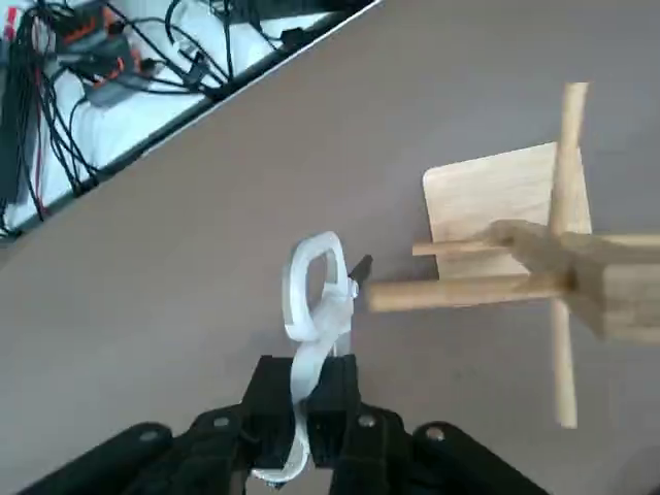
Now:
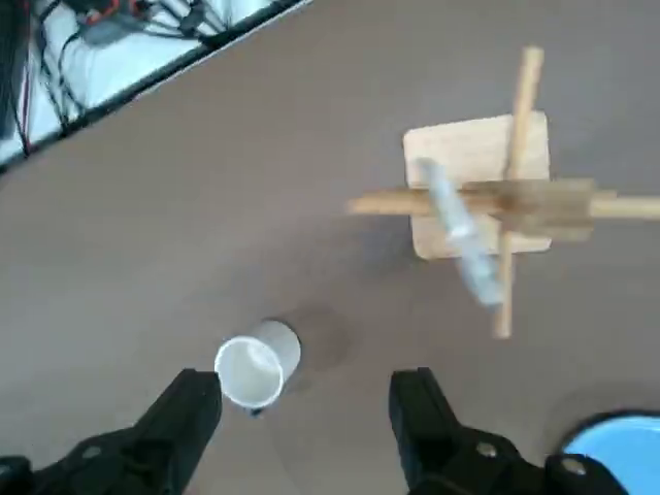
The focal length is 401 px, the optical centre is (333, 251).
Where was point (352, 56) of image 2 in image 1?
[360, 97]
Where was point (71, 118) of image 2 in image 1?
[82, 179]
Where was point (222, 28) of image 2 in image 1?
[225, 80]
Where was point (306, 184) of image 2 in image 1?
[321, 232]
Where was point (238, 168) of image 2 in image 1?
[249, 220]
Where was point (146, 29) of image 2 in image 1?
[151, 87]
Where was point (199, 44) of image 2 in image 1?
[203, 98]
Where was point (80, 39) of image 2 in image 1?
[88, 102]
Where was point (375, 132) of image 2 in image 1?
[391, 174]
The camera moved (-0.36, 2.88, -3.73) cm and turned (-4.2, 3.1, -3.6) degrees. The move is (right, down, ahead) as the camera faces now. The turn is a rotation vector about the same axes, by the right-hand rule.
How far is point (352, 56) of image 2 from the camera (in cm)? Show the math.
Match in image 1: (360, 97)
Lens distortion: small
Without the rotation = (360, 97) rotated by (4.2, -3.1, 3.6) degrees = (350, 64)
Disparity in y = 64 - 56 = 8 px, too small to triangulate
Depth ≈ 49.4 cm
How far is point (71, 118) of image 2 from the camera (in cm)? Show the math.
Match in image 1: (82, 179)
Lens distortion: small
Without the rotation = (82, 179) rotated by (4.2, -3.1, 3.6) degrees = (52, 128)
Disparity in x = 52 - 71 = -19 px
Pixels from centre = 52 - 333 = -281 px
Depth = (focal length × move right - pixels from centre × move ahead) / disparity = (401 × (-0.36) - (-281) × (-3.73)) / (-19) = (-144.36 - 1048.13) / (-19) = -1192.49 / (-19) = 62.8 cm
